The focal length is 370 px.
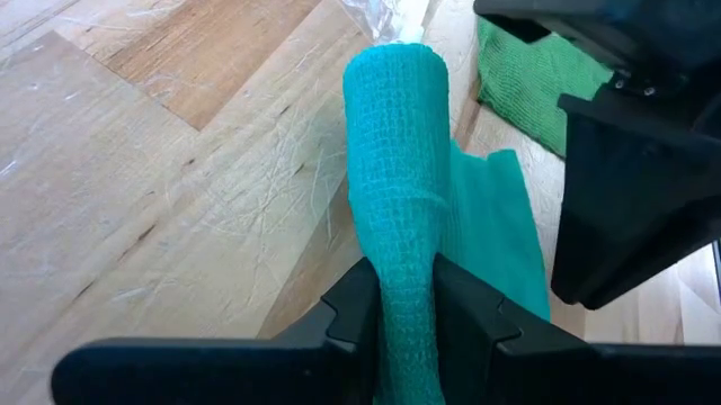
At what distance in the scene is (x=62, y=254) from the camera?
7.9 cm

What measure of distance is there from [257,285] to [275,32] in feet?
0.28

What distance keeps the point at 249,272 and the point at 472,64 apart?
0.463 ft

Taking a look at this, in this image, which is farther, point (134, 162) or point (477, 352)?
point (134, 162)

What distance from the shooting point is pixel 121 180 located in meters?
0.09

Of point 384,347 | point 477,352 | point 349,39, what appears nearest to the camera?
point 477,352

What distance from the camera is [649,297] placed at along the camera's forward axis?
0.635 ft

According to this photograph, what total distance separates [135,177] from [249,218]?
0.03 meters

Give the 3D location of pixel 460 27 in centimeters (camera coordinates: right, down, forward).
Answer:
(4.7, -8.7, 17.7)

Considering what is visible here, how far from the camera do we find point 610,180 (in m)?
0.12

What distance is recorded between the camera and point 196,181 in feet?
0.32

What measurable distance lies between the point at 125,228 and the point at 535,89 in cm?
19.4

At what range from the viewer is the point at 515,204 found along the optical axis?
14.8 centimetres

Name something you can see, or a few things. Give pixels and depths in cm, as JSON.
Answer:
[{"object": "roll", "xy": [393, 134], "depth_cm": 9.3}]

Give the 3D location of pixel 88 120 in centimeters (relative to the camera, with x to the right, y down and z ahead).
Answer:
(-6.7, -2.1, 8.8)

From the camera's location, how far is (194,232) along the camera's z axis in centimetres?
9.3

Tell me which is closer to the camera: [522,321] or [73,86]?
[522,321]

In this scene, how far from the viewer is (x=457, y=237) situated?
13.0 cm
